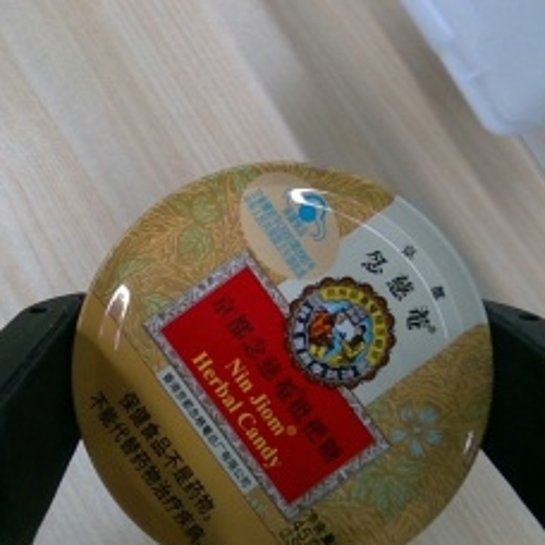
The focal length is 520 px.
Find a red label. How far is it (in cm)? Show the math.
Location: (302, 431)
Opposite edges: (203, 296), (331, 472)
Apparent size = √((331 − 203)² + (472 − 296)²) = 218 px
Real size ≈ 3.1 cm
Depth = focal length × real size / apparent size = 520 × 3.1 / 218 = 7.4 cm
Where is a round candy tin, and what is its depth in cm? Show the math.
Location: (283, 369)
Opposite edges: (75, 366), (491, 366)
Apparent size = 491 − 75 = 416 px
Real size ≈ 5.9 cm
Depth = focal length × real size / apparent size = 520 × 5.9 / 416 = 7.4 cm
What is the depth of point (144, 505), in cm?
7.3
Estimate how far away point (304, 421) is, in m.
0.073
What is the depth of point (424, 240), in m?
0.073
